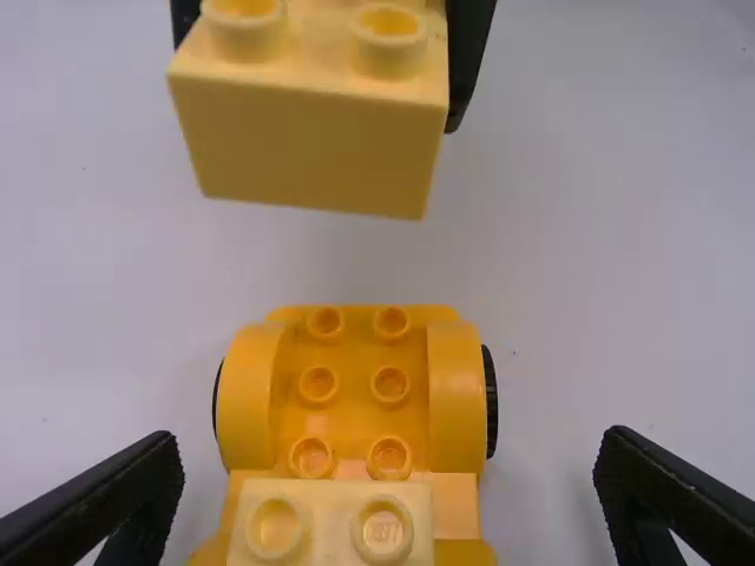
tool-frame planar TCP move to the yellow block @ <310, 100>	0.9 cm left; 6.9 cm up
the yellow block @ <310, 100> distance to camera	5.3 cm
